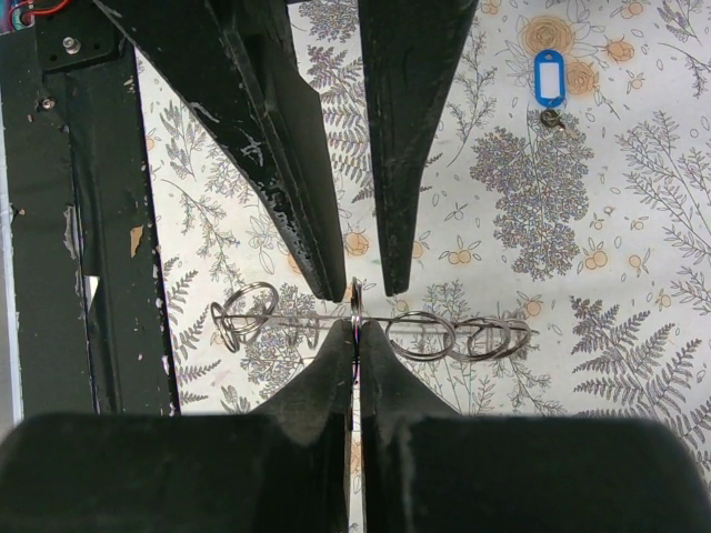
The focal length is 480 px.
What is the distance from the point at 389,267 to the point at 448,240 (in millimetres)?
247

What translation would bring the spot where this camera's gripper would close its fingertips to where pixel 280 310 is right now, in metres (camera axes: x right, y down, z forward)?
(-0.057, 0.013, 0.213)

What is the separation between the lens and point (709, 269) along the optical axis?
332mm

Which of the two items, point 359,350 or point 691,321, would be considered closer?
point 359,350

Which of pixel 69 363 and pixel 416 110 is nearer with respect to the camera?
pixel 416 110

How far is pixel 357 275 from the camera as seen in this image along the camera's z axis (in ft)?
1.181

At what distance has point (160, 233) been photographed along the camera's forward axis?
0.384 meters

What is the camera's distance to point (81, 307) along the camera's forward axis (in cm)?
37.8

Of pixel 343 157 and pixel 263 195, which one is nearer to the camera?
pixel 263 195

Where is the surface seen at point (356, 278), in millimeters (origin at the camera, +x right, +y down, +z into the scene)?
(0, 9, 355)

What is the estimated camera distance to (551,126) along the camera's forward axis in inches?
14.27

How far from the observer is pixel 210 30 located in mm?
77

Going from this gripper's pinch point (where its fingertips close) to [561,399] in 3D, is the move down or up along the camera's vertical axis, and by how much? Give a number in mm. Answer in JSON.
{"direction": "down", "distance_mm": 72}

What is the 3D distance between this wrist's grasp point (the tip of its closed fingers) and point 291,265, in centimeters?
22.5

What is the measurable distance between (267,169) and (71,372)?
352 millimetres

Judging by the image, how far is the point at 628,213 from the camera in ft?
1.132

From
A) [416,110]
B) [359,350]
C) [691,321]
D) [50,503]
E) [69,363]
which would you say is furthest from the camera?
[69,363]

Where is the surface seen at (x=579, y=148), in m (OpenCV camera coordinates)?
(0.168, -0.089, 0.357)

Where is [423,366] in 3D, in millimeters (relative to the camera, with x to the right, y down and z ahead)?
(49, 72, 343)

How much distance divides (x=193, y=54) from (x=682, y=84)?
1.316ft

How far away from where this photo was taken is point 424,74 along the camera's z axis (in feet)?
0.272

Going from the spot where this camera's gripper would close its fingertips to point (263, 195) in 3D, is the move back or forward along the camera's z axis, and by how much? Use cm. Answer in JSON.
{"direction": "back", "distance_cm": 4.6}

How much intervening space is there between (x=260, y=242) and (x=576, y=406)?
25.7cm

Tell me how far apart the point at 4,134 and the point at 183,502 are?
498 mm

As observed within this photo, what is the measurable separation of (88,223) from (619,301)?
41.2cm

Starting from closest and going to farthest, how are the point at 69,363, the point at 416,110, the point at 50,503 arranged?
1. the point at 50,503
2. the point at 416,110
3. the point at 69,363

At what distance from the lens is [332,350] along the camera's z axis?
0.115 m
